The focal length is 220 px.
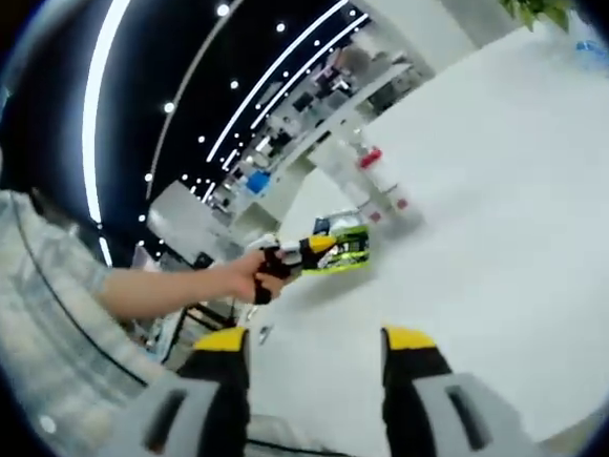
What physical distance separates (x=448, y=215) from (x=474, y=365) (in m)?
0.209

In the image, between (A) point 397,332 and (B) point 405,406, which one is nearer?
(B) point 405,406

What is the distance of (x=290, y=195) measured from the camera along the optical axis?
117.88 inches

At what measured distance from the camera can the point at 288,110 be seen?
5.387 metres

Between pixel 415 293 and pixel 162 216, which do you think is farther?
pixel 162 216

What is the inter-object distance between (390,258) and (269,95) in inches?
254.49

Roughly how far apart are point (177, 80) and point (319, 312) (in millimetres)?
3479

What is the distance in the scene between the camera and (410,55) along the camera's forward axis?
5.967 ft

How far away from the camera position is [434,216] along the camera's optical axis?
0.291 meters

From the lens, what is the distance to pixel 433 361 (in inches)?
2.43

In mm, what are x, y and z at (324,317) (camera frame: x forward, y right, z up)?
(349, 34, -151)

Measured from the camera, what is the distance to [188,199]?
4.472 metres

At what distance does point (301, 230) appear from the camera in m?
0.720

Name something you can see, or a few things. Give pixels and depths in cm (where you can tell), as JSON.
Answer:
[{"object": "white table", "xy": [504, 183]}, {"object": "plaid sleeve", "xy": [43, 297]}, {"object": "green sachet", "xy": [345, 250], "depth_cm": 36.4}]

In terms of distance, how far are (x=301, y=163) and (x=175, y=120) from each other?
249.2cm

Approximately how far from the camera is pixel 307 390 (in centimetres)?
25.9

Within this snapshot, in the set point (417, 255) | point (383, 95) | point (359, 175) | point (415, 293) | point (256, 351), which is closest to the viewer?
point (415, 293)

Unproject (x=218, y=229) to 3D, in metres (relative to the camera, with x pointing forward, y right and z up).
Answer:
(4.581, -1.881, -0.017)
